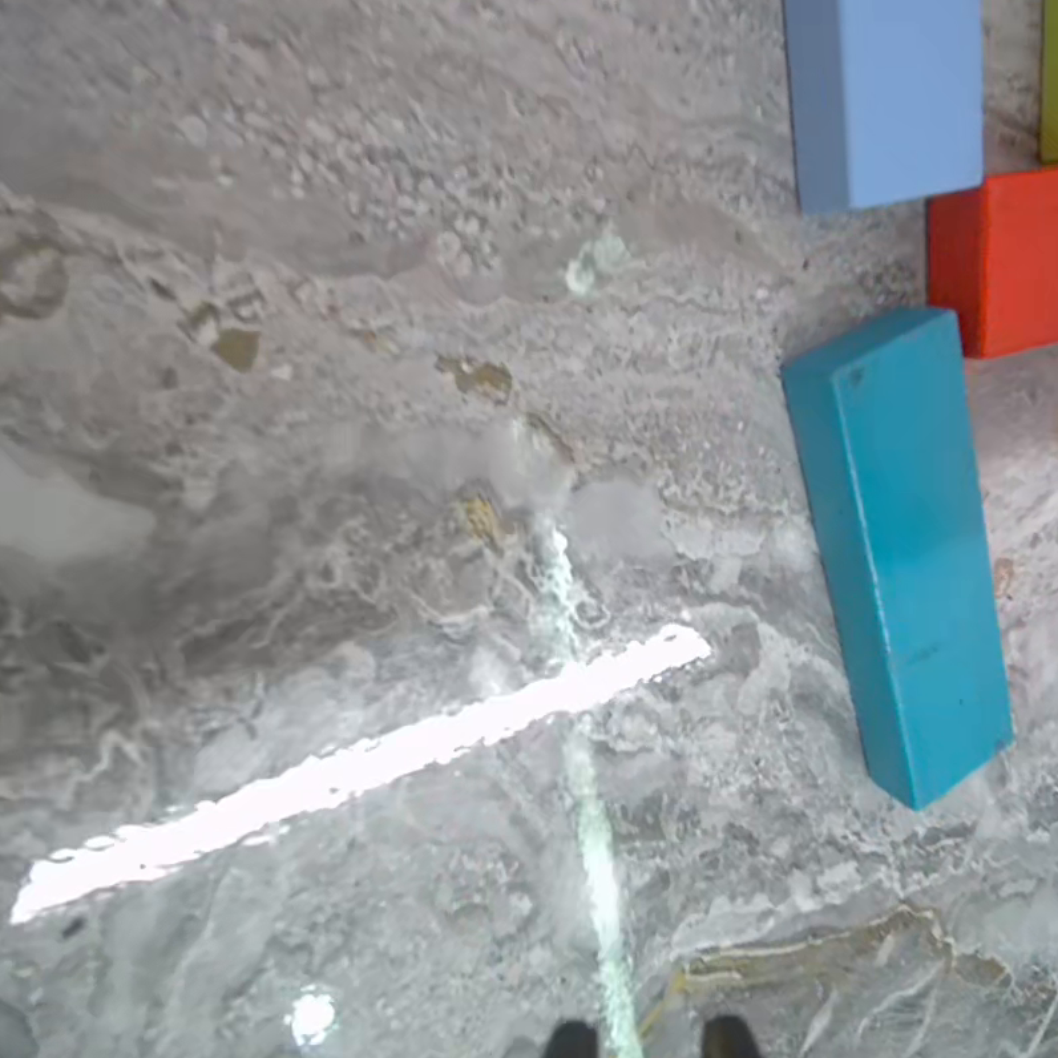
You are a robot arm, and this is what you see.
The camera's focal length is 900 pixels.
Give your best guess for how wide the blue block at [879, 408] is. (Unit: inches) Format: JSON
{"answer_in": 1.3}
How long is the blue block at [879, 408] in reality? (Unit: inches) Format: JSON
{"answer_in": 3.6}
